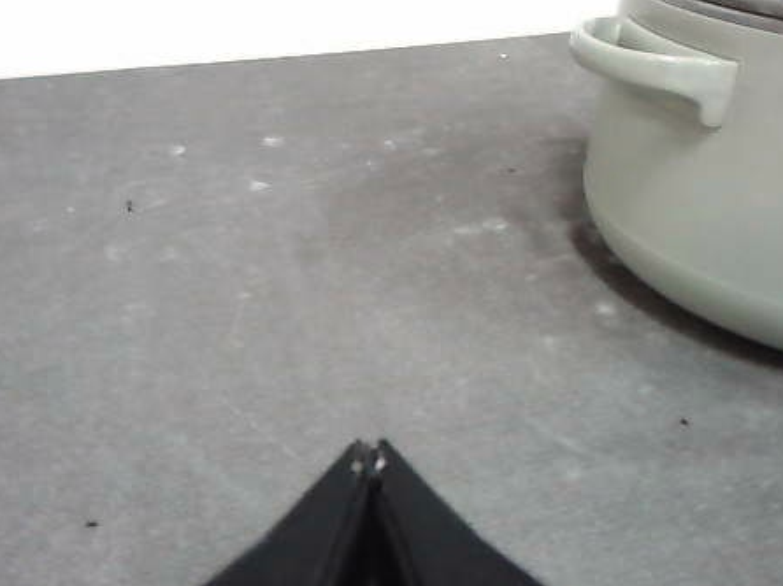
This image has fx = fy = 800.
[request] Hey, is the pot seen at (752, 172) within 20 inches of your fingertips right now?
[reply] Yes
